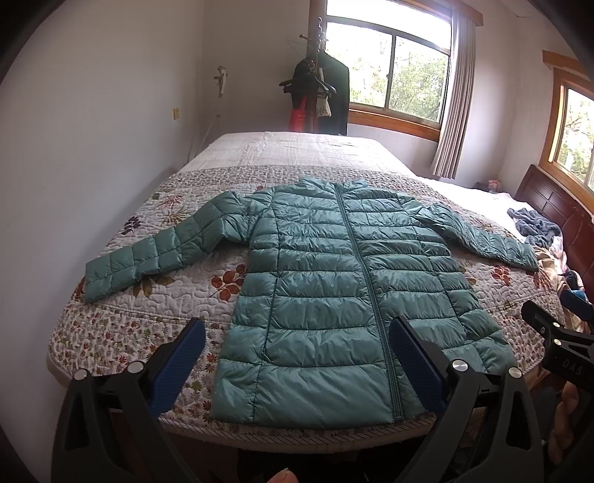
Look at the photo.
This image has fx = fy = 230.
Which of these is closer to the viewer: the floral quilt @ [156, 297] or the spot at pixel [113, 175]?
the floral quilt @ [156, 297]

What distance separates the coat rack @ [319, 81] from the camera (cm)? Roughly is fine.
145 cm

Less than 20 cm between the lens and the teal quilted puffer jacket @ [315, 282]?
nope

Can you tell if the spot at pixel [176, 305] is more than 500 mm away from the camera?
nope

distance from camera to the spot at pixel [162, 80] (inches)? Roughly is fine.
39 in

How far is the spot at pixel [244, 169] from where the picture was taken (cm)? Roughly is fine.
77 cm

